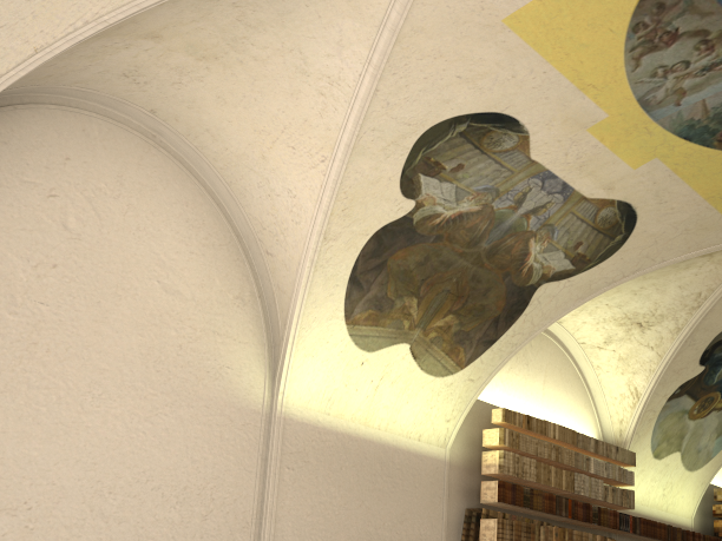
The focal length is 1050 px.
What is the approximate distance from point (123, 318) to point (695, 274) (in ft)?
28.0

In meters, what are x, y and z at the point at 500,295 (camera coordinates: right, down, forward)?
(1.76, 0.31, 13.07)

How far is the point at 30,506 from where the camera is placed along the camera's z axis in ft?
29.6

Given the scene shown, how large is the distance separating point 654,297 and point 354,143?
272 inches

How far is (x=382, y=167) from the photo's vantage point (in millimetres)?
10767

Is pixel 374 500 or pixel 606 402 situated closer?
pixel 374 500

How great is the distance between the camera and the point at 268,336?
1156 centimetres

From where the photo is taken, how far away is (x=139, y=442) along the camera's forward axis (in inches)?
394

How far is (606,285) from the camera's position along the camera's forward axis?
13.9 metres

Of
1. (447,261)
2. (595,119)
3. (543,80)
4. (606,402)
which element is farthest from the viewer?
(606,402)

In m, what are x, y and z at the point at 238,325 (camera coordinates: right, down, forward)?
(-1.30, 0.60, 11.25)

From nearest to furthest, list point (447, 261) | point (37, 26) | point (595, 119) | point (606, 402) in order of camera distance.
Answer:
point (37, 26) < point (595, 119) < point (447, 261) < point (606, 402)

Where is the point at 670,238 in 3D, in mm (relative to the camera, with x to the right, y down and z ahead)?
(4061, -421, 13514)

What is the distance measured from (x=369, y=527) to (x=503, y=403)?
3581 mm

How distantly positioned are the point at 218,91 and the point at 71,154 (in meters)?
1.50

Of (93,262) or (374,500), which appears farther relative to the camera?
(374,500)

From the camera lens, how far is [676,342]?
52.2 ft

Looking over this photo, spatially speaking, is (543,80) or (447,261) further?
(447,261)

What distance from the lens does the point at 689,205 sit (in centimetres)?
1293

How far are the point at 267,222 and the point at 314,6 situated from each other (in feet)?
8.93

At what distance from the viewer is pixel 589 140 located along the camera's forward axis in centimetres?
1138

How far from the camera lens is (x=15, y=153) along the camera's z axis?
957 centimetres

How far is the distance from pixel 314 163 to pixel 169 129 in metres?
1.51
